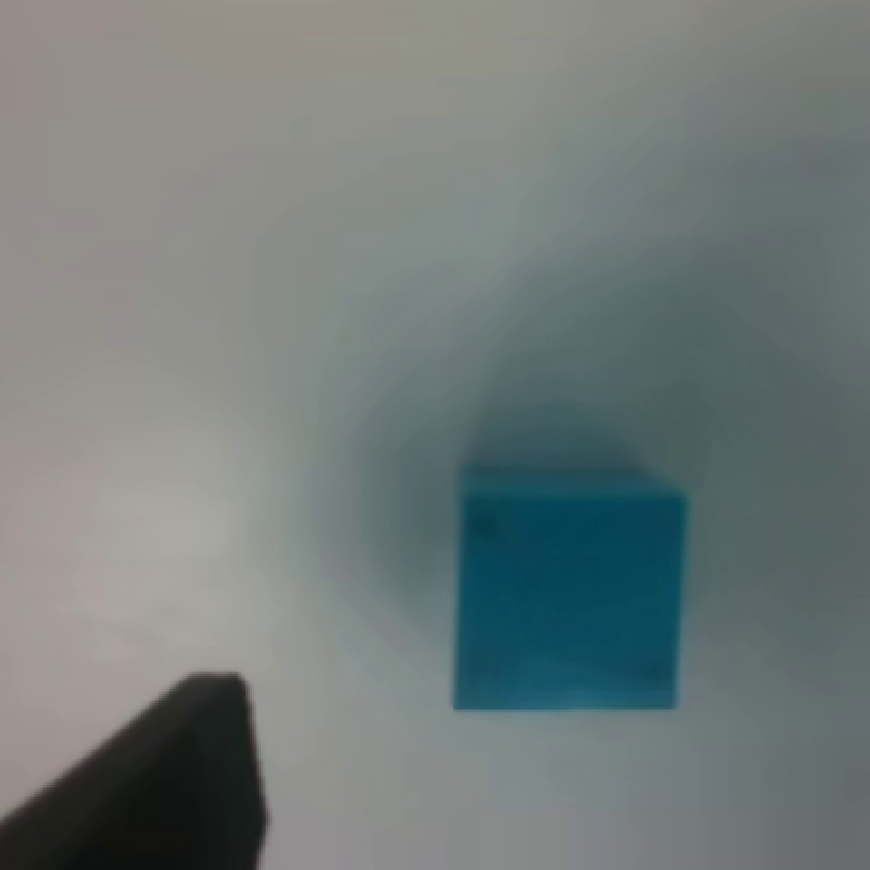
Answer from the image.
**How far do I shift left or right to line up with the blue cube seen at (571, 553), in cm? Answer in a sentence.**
Lining my fingers up with the blue cube seen at (571, 553) takes a sideways move of 0.3 centimeters to the left.

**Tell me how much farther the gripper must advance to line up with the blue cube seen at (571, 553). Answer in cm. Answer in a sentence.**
In the pointing direction, the distance still to close between the jaws and the blue cube seen at (571, 553) is 6.6 centimeters.

